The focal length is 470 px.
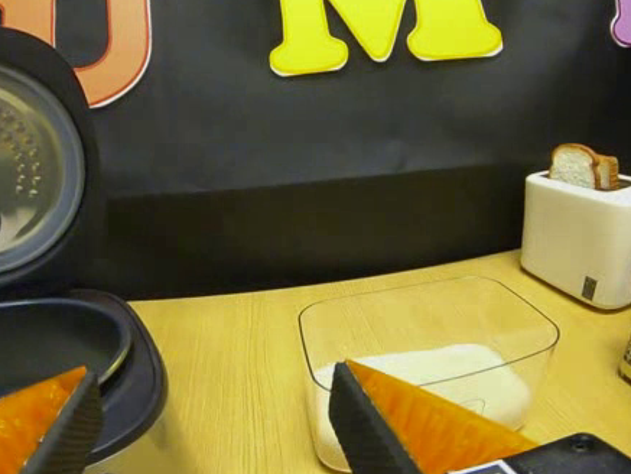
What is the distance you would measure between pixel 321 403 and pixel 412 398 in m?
0.220

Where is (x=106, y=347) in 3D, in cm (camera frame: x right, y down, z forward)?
(-13.6, 8.9, 27.6)

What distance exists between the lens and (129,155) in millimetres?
574

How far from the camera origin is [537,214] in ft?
1.780

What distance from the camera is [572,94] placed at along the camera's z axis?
21.24 inches

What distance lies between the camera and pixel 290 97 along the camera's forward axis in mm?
558

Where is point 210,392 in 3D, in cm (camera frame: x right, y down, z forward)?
(-9.3, 17.1, 40.7)

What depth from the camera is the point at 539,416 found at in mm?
323

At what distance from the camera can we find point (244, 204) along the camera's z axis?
1.960 feet

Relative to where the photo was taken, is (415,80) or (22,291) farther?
(415,80)

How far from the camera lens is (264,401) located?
15.50 inches

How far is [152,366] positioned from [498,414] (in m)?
0.232

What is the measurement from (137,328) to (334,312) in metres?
0.329

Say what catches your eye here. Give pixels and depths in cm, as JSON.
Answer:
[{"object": "rice container", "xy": [441, 338], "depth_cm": 47.3}, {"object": "rice cooker", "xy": [6, 382], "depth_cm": 26.7}, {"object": "toaster", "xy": [589, 236], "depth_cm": 46.0}]

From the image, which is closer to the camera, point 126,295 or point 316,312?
point 316,312

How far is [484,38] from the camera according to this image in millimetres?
520

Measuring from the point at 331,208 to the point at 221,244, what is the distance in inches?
6.33
